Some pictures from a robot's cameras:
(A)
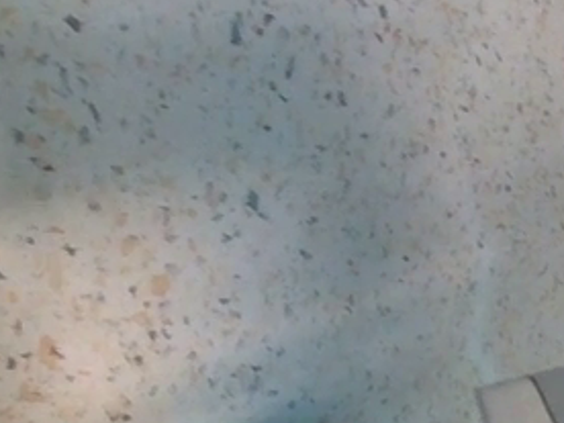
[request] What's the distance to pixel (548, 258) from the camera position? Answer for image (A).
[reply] 276 millimeters.
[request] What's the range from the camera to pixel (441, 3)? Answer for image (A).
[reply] 207 millimeters.
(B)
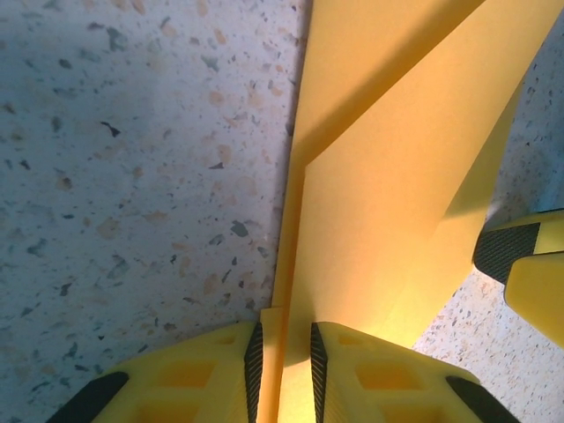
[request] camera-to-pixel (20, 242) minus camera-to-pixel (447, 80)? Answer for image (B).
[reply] -39 millimeters.
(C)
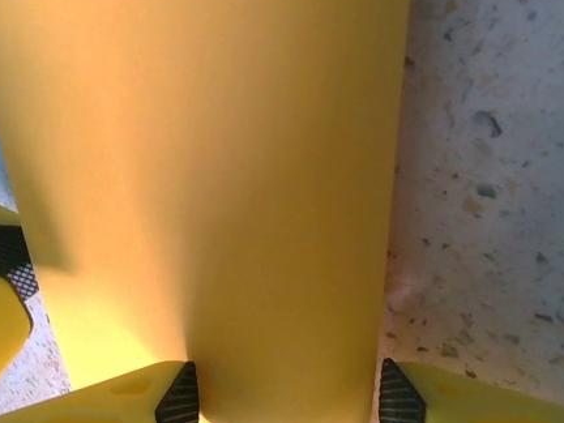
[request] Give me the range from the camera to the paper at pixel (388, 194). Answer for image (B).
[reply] 100 millimeters.
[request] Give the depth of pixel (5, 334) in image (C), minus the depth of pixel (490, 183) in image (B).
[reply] -29 millimeters.
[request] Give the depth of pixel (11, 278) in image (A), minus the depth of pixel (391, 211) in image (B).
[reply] 20 millimeters.
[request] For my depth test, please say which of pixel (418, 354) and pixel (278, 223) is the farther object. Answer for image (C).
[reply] Pixel (418, 354).
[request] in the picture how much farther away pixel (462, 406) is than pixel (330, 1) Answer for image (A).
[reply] 64 millimeters.
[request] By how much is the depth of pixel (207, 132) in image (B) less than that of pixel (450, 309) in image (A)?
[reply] 154 millimeters.
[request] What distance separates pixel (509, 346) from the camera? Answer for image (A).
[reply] 258 millimeters.
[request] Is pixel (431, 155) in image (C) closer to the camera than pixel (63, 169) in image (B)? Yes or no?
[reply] No.
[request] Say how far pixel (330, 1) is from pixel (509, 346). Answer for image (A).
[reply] 139 millimeters.
